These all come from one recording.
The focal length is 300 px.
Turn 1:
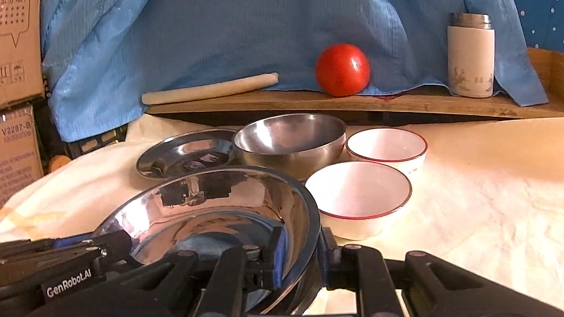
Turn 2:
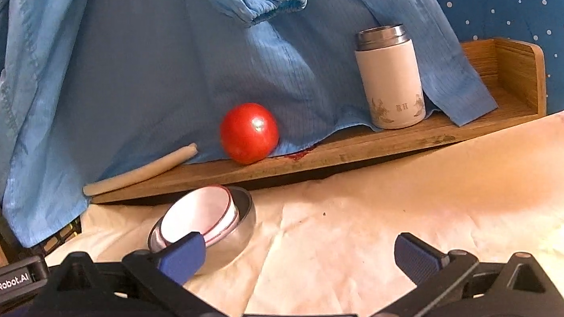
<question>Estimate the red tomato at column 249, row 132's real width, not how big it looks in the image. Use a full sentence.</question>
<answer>Side to side, the width of the red tomato at column 249, row 132 is about 6.9 centimeters.</answer>
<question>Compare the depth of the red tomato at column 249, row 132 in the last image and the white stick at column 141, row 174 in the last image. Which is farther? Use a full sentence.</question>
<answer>Of the pair the red tomato at column 249, row 132 in the last image and the white stick at column 141, row 174 in the last image, the one farther out is the white stick.</answer>
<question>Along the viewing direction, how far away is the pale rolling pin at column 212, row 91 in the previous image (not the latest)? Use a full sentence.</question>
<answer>The scene depth at the pale rolling pin at column 212, row 91 in the previous image (not the latest) is 43.8 centimeters.</answer>
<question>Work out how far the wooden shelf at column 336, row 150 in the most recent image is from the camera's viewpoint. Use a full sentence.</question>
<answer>The scene depth at the wooden shelf at column 336, row 150 in the most recent image is 31.7 centimeters.</answer>
